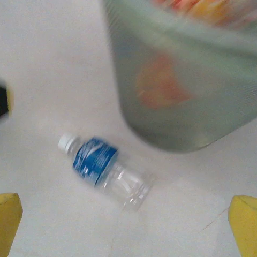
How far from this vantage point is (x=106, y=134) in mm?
381

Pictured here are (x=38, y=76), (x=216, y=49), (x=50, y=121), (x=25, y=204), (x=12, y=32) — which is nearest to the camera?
(x=216, y=49)

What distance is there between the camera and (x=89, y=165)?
30.2cm

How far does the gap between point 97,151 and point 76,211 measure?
0.106 meters

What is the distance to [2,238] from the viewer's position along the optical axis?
80 millimetres

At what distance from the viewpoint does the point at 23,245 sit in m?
0.308

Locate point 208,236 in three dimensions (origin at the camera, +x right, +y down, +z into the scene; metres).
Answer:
(0.123, 0.166, 0.324)

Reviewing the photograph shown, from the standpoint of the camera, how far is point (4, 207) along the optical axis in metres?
0.081

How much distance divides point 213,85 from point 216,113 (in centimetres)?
4.8

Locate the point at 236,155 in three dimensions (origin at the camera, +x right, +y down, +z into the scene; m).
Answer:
(0.190, 0.047, 0.374)

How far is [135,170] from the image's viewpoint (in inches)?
13.98

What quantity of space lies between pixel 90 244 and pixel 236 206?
0.284m

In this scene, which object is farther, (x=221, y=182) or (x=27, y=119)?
(x=27, y=119)

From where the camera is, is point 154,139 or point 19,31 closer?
point 154,139

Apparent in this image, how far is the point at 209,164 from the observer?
366mm

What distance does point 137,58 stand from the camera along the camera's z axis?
16.2 centimetres

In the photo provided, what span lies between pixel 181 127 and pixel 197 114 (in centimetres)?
4.4
